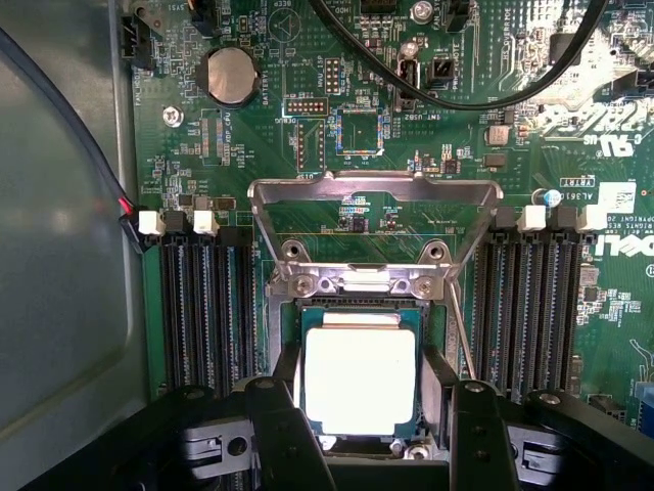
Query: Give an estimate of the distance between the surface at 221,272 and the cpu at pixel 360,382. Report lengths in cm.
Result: 7 centimeters
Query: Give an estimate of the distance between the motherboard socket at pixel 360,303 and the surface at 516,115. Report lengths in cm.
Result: 9 centimeters
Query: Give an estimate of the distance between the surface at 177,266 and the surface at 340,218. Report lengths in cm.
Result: 7 centimeters
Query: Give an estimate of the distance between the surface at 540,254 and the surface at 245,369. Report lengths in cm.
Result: 13 centimeters
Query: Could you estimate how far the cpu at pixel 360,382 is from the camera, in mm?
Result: 151 millimeters
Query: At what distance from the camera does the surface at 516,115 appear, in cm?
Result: 15 centimeters
